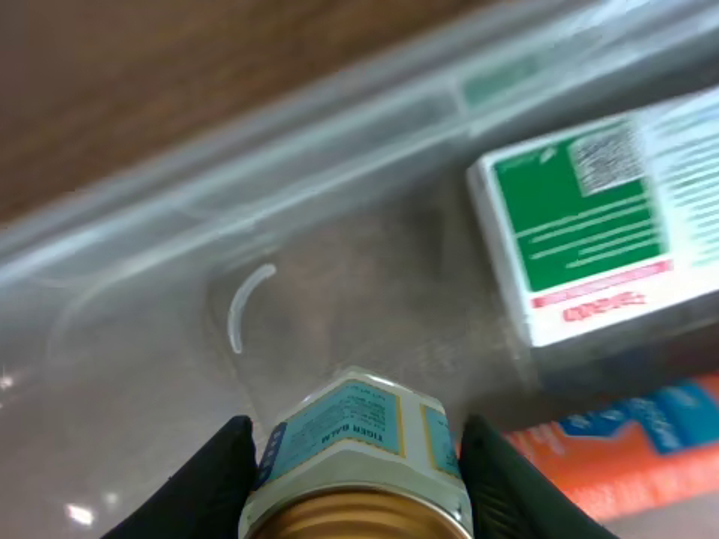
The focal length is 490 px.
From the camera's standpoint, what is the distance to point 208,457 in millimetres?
76

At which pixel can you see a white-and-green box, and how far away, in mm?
[602, 225], 119 mm

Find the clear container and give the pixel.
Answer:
(108,285)

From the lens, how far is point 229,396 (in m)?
0.165

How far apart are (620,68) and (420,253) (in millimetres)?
81

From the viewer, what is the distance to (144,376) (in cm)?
16.7

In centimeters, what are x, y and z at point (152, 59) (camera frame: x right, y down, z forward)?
(-6.7, -6.8, 15.6)

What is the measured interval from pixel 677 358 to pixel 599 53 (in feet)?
0.318

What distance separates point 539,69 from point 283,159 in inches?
3.27

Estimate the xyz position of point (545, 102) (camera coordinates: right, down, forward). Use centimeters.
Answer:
(5.6, -5.0, 14.6)

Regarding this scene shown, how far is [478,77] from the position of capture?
0.147 meters

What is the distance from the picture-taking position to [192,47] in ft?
0.507

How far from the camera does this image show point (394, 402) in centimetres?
9.5

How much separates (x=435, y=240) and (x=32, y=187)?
0.136m

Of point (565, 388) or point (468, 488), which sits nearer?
point (468, 488)

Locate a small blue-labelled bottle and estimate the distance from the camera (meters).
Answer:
[355,427], 0.083 meters

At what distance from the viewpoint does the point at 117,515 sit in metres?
0.174

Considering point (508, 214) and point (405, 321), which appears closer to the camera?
point (508, 214)

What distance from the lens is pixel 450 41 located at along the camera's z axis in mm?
147

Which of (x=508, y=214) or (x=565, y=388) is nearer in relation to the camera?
(x=508, y=214)
